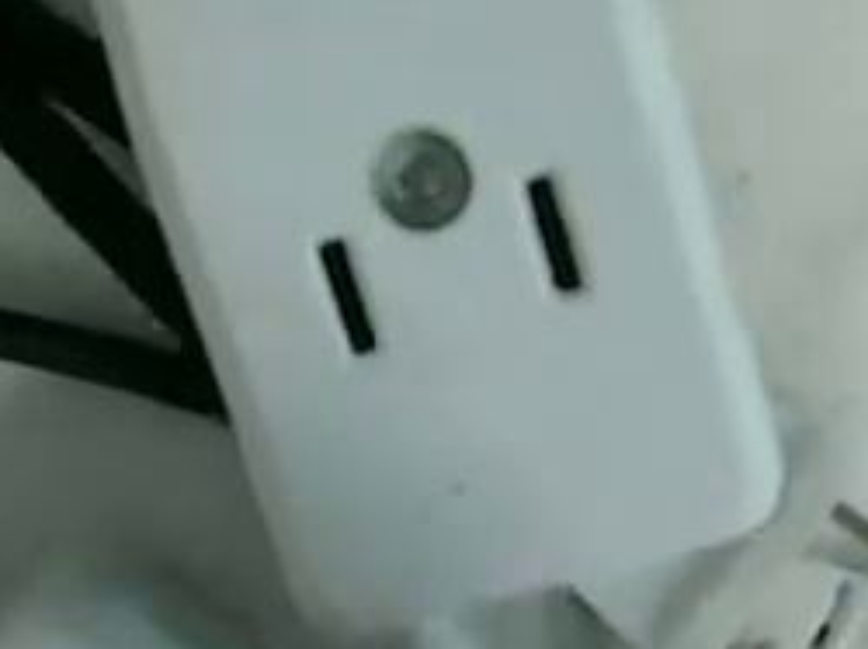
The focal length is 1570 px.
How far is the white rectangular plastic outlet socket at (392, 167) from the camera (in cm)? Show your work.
Real size ≈ 3.0 cm
Edges: (169, 233), (675, 84)
Size in pixels = √((675 − 169)² + (233 − 84)²) = 527 px
Distance from the camera = focal length × real size / size in pixels = 1570 × 3.0 / 527 = 8.9 cm
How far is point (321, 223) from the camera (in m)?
0.09
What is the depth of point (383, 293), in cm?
9.1
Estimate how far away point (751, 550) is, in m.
0.12
